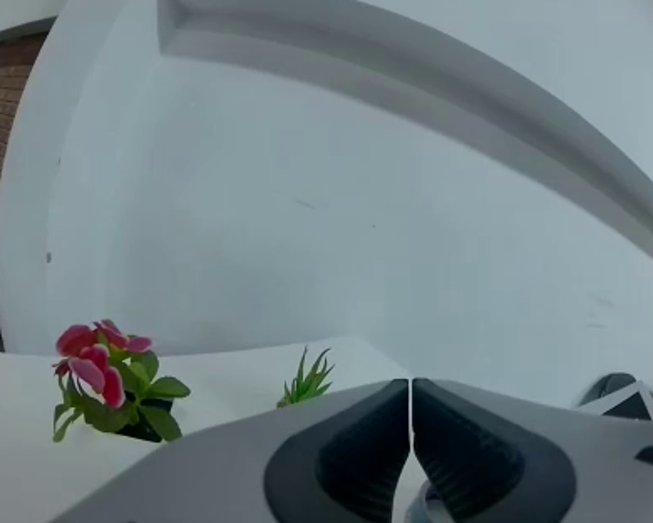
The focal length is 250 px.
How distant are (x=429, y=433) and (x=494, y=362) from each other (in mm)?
745

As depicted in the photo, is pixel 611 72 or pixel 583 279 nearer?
pixel 611 72

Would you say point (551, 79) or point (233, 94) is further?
point (233, 94)

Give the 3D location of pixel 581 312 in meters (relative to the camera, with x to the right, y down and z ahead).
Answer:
(0.833, 0.183, 0.554)

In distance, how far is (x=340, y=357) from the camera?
1.734ft

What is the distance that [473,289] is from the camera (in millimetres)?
588

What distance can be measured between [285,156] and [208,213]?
23.4cm

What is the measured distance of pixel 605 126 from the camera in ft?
1.08

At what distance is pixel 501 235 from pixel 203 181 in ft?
2.55

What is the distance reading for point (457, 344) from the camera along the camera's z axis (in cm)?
61.9

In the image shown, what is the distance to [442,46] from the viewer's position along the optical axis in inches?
15.97

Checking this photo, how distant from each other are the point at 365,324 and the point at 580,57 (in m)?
0.91

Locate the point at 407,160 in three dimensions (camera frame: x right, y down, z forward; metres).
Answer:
(0.183, -0.246, 0.559)

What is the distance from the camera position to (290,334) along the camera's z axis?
661 millimetres

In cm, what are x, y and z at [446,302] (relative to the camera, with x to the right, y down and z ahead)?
(30.7, 11.1, 60.3)

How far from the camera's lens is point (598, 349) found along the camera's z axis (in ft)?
1.85

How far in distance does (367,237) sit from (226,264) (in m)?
0.35

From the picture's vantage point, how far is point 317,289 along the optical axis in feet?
2.08

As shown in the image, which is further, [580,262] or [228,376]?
[580,262]

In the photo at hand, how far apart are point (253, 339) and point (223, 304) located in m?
0.12

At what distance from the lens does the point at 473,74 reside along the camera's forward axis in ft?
1.46
